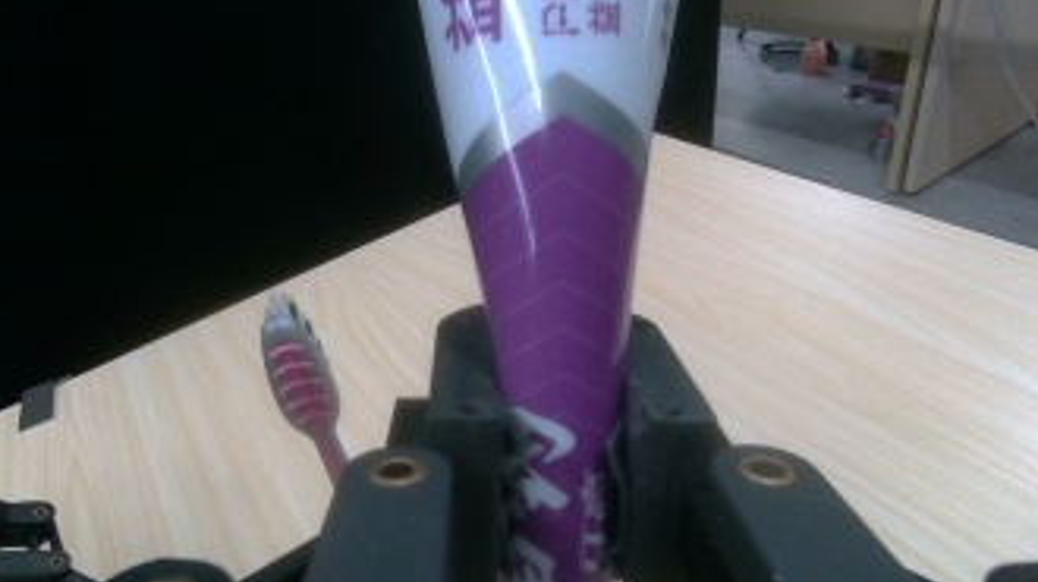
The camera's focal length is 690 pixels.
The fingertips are seven inches off the tabletop.
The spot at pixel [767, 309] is zero inches above the tabletop.
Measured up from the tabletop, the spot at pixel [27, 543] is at three inches.
